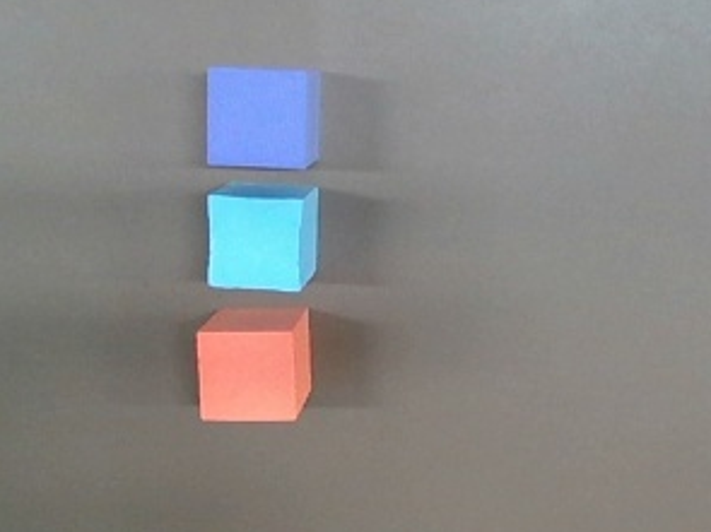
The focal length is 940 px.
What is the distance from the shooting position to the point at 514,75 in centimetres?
61.6

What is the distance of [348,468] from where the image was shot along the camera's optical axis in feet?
2.285

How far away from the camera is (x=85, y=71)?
2.146 ft

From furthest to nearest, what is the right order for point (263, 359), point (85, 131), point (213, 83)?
point (85, 131) > point (263, 359) > point (213, 83)

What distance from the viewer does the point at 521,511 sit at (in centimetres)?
68.7

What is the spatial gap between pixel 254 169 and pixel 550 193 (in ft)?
0.671

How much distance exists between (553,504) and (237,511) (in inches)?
9.18

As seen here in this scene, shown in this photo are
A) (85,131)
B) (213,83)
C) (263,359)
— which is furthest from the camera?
(85,131)

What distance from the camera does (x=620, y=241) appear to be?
0.632 meters

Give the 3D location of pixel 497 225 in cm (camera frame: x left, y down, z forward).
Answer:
(-9.9, -2.9, 64.1)

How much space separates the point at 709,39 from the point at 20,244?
1.628ft

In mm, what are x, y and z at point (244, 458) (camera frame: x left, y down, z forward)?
(78, 140, 705)

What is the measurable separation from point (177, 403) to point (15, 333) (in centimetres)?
12.4

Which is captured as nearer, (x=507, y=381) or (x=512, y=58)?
(x=512, y=58)

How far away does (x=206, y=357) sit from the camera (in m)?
0.625

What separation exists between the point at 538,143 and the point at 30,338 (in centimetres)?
38.7

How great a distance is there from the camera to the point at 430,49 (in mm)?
620

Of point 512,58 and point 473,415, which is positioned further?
point 473,415

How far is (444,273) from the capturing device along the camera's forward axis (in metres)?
0.654

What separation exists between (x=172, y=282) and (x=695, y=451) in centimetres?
39.5

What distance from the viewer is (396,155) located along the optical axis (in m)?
0.639

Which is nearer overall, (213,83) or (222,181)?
(213,83)

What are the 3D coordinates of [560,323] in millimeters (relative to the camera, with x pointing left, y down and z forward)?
(-146, 41, 651)
